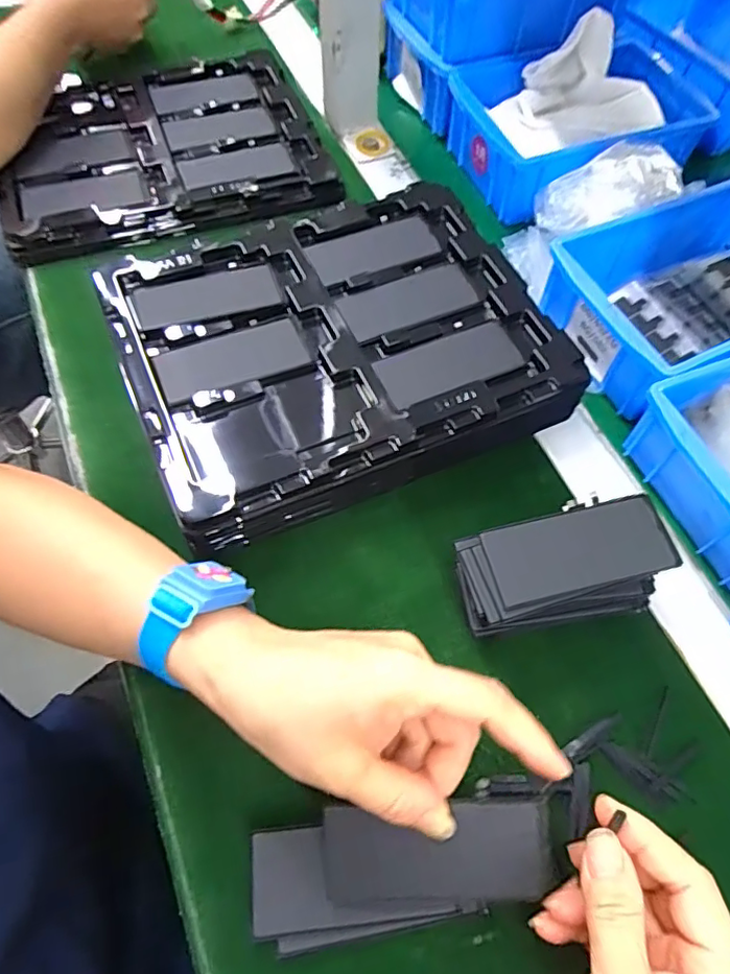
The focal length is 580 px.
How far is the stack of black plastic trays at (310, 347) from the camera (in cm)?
40.8
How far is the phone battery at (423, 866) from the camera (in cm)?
25.8
